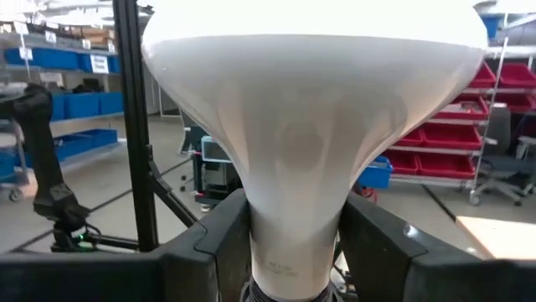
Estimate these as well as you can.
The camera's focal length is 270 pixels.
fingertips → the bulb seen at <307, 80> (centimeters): 6.3
